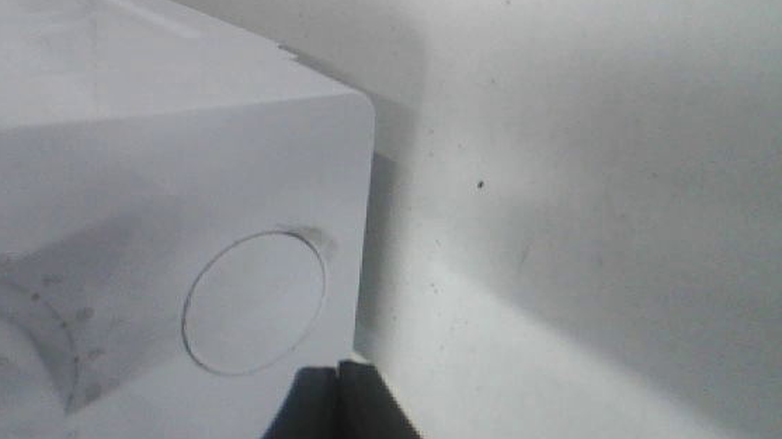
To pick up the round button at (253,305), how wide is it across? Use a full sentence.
In reality, the round button at (253,305) is 0.034 meters wide.
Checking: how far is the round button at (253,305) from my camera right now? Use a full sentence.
The depth of the round button at (253,305) is 0.151 meters.
